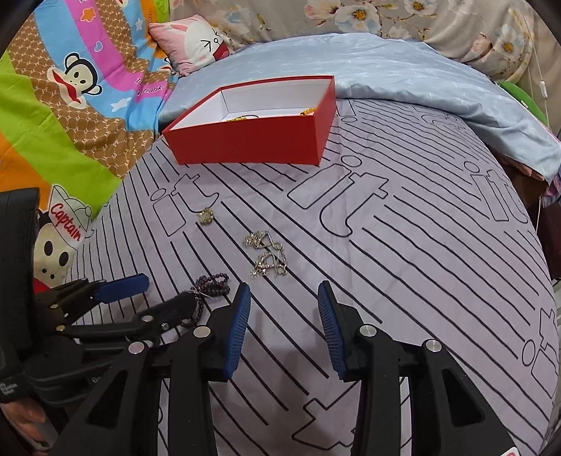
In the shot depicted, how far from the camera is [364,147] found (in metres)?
0.266

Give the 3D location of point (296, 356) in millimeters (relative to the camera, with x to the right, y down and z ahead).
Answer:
(11, 92, 142)

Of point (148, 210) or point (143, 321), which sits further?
point (148, 210)

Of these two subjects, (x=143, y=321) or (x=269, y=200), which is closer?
(x=143, y=321)

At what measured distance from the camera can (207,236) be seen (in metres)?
0.226

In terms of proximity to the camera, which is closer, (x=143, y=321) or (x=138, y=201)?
(x=143, y=321)

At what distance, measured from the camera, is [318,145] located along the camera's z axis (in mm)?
242

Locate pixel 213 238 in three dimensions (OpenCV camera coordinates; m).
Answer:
(-0.068, 0.010, 0.222)

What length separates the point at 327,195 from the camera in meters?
0.227

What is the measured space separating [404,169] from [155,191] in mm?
342

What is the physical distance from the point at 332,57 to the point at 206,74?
1.399 ft

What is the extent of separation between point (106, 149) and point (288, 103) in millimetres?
438

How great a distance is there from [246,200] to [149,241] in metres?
0.128

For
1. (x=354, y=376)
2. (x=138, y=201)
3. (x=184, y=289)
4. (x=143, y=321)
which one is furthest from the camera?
(x=138, y=201)

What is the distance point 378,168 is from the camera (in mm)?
239

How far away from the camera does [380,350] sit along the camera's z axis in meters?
0.064

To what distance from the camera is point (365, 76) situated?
374mm

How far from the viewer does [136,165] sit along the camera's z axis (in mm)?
371

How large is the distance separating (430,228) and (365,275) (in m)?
0.084

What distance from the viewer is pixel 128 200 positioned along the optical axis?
0.989ft

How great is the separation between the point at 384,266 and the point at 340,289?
0.042m

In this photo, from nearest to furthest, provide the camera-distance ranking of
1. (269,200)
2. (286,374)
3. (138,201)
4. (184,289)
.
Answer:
(286,374) < (184,289) < (269,200) < (138,201)

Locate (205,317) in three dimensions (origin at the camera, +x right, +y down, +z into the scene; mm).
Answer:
(-63, 76, 172)
